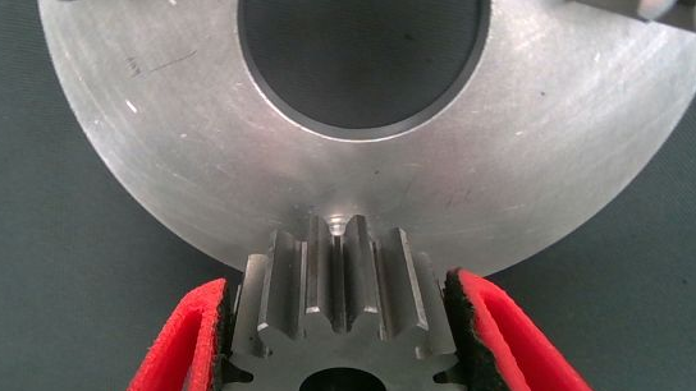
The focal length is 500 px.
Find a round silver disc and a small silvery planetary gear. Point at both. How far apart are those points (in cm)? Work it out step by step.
Round silver disc: pixel (198, 111), depth ≈ 10.6 cm
Small silvery planetary gear: pixel (308, 360), depth ≈ 8.1 cm
Gap across the image ≈ 5.0 cm
Depth gap = 10.6 - 8.1 = 2.5 cm
Distance = √(gap across the image² + depth gap²) = √(5.0² + 2.5²) = 5.6 cm
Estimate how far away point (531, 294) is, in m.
0.126
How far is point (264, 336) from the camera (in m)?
0.078
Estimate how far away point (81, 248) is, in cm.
13.4
